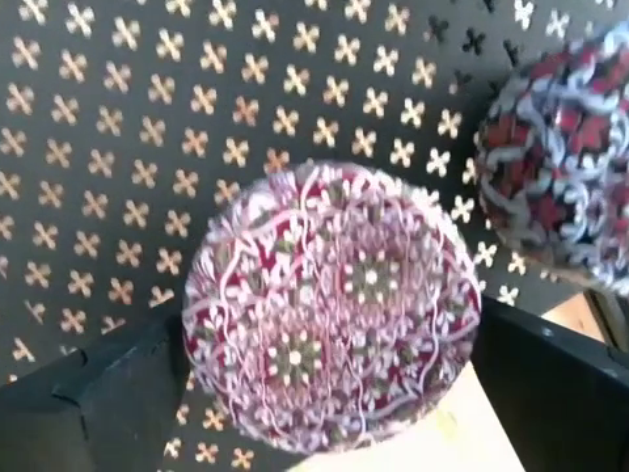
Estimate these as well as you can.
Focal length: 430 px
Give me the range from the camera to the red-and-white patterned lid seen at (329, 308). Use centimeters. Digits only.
8.5
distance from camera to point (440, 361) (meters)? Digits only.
0.088
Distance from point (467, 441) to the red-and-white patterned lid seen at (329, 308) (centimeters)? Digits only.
22.3
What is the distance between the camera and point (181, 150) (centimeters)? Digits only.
11.7
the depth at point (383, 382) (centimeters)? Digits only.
8.8
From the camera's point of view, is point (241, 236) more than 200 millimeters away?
No
